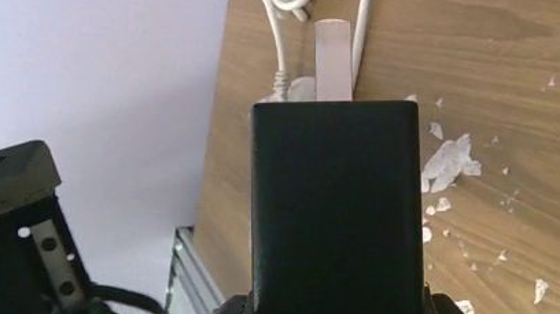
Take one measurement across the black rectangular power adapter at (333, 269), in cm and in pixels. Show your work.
Actual size ≈ 2.7 cm
Opposite edges: (253, 271), (421, 267)
Size in pixels = √((421 - 253)² + (271 - 267)²) = 168 px
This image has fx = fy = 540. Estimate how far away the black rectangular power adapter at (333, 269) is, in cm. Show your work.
Distance = focal length · actual size / size in pixels = 540 · 2.7 / 168 = 8.7 cm
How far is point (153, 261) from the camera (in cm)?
79.1
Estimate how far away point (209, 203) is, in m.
0.699
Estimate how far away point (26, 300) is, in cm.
20.2
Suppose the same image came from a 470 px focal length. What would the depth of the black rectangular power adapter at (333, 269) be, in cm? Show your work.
Distance = focal length · actual size / size in pixels = 470 · 2.7 / 168 = 7.6 cm
